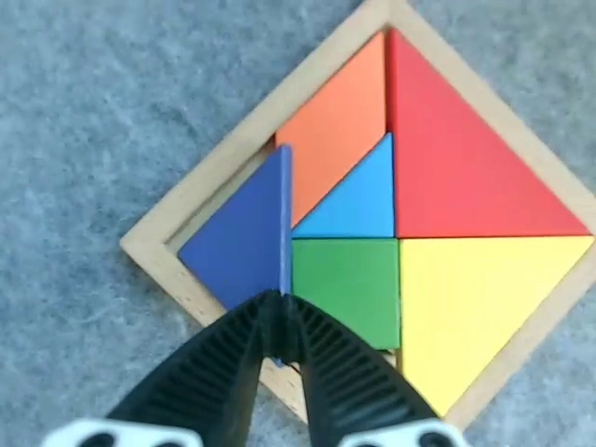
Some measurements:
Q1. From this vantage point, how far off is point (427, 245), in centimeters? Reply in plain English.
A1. The camera sees point (427, 245) at a depth of 13.5 cm.

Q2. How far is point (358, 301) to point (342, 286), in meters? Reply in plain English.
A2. The estimated distance from point (342, 286) to point (358, 301) is 0.007 m.

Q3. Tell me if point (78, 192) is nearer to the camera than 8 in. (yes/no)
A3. Yes.

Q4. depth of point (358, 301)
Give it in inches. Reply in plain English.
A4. The distance from the camera to point (358, 301) is 5.2 in.

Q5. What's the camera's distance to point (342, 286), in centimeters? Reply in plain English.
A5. Point (342, 286) lies at roughly 13.2 cm from the camera.

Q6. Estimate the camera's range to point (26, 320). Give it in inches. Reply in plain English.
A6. Measured from the camera, point (26, 320) is 5.1 in away.

